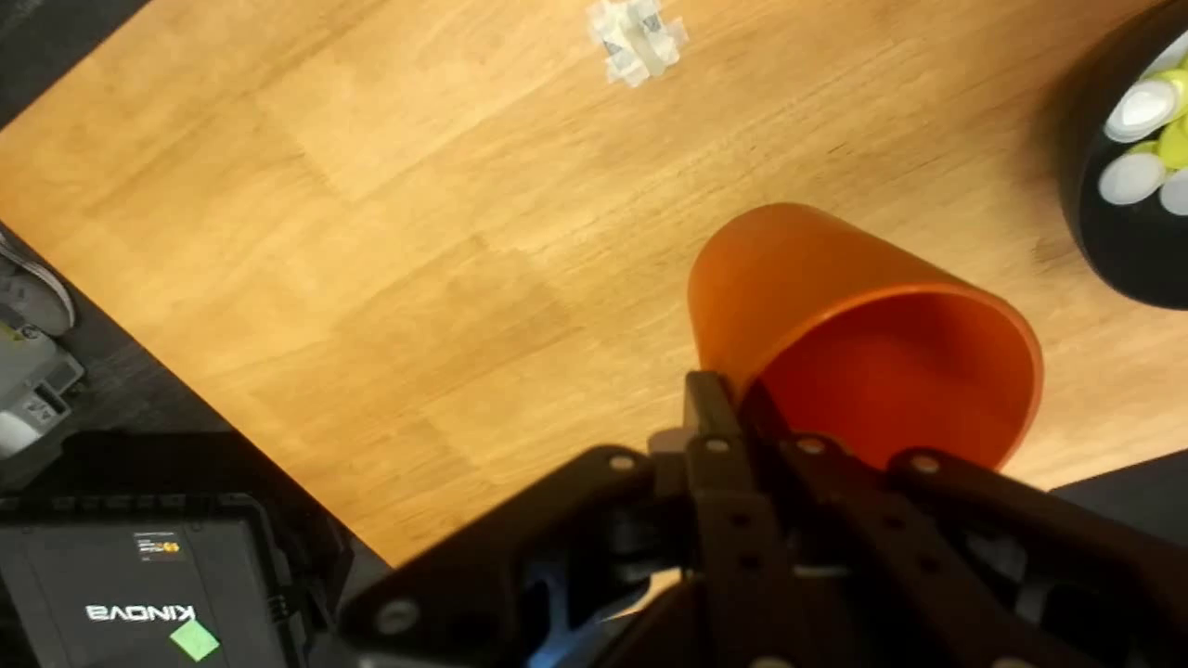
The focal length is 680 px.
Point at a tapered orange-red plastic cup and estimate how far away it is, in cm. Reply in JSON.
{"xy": [888, 353], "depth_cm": 21.0}
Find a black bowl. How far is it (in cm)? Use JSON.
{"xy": [1132, 237], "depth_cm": 38.7}
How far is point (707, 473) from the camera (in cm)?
11.8
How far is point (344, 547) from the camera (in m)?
1.67
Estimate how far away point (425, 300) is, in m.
0.47
